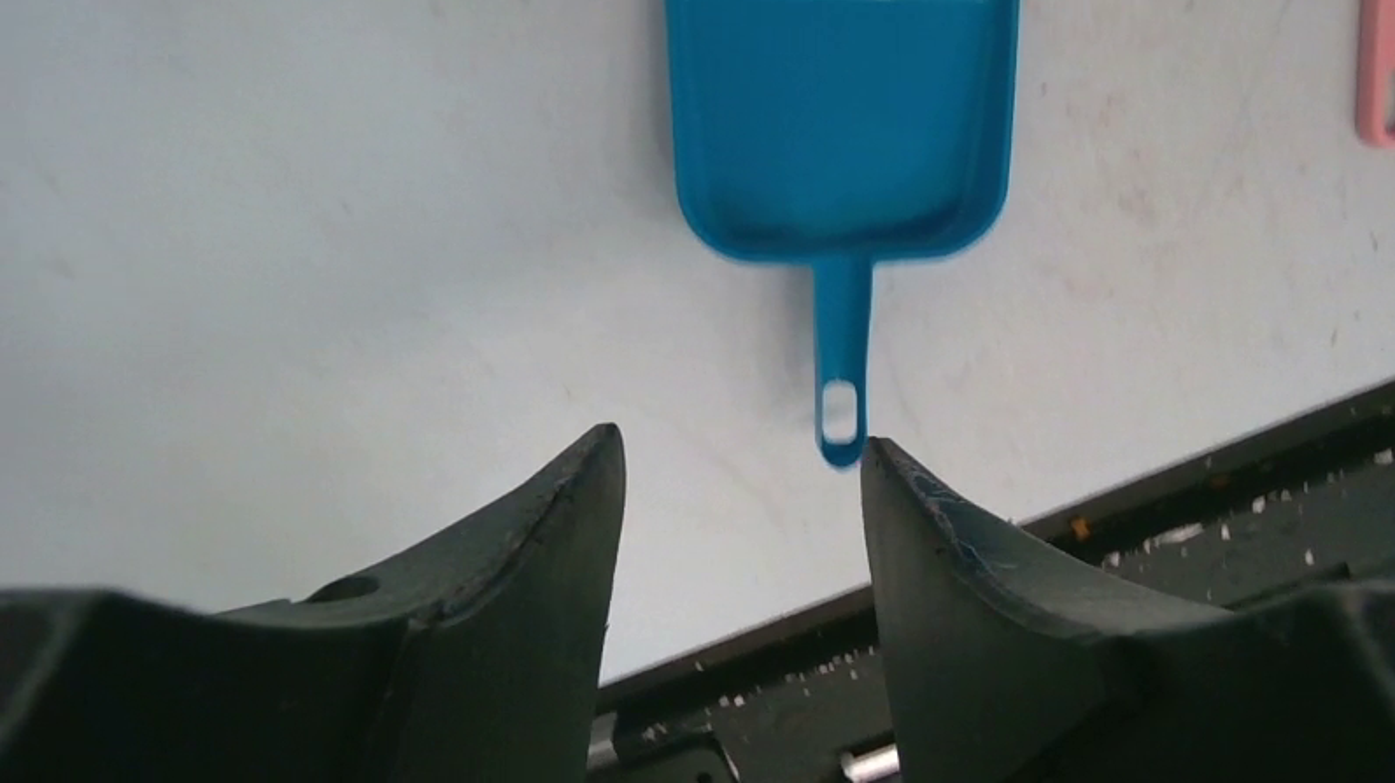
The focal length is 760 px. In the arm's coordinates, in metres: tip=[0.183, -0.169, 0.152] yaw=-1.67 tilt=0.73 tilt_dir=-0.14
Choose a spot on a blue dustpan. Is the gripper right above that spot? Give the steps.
Blue dustpan: at (843, 51)
Spot straight below the gripper: (730, 355)
Offset right in the image ≈ 0.042 m
Offset up in the image ≈ 0.113 m
Image right, in the arm's axes = (cos(yaw), sin(yaw)) = (cos(-1.67), sin(-1.67)) = (-0.099, -0.995)
Image up, in the arm's axes = (-sin(yaw), cos(yaw)) = (0.995, -0.099)
Move = offset right × image right + offset up × image up = 0.042 × (-0.099, -0.995) + 0.113 × (0.995, -0.099) = (0.108, -0.053) m
Goal = tip + move = (0.183, -0.169) + (0.108, -0.053) = (0.291, -0.222) m
Distance to move = √(0.108² + (-0.053)²) = 0.120 m
Lined up (within 0.02 m)? 0.120 ≥ 0.02, so no
